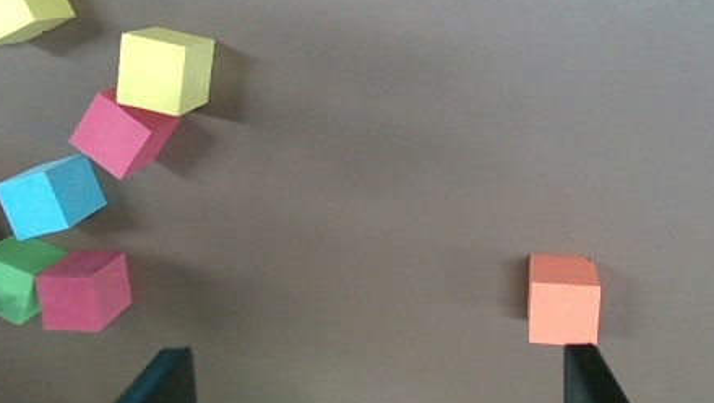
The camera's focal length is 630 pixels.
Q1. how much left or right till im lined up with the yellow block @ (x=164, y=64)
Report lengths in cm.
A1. Left 20.8 cm.

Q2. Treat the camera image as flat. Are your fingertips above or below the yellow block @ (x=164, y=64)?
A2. Below.

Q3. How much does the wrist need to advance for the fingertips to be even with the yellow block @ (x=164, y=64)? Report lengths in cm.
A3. Around 39.0 cm.

